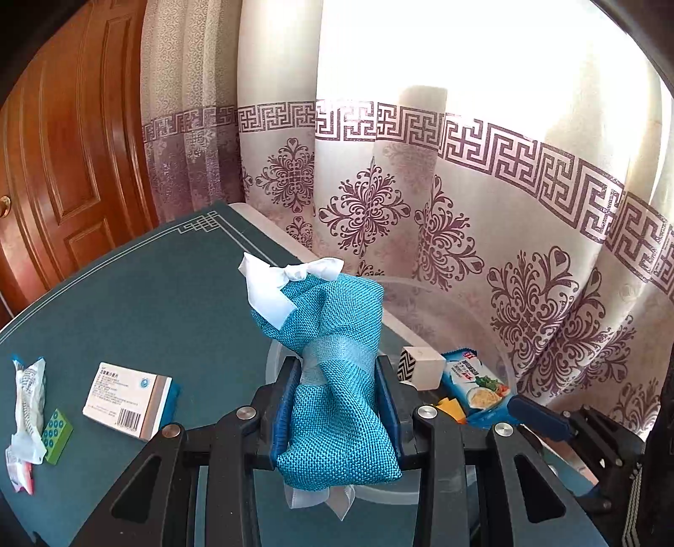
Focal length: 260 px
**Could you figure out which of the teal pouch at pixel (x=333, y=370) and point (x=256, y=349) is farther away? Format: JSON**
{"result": "point (x=256, y=349)"}

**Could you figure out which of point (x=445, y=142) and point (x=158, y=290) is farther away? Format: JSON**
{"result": "point (x=158, y=290)"}

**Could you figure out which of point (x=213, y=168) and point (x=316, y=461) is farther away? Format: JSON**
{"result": "point (x=213, y=168)"}

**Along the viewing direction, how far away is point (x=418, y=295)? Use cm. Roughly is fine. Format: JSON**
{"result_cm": 28}

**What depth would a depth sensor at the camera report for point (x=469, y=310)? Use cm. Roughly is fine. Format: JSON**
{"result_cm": 26}

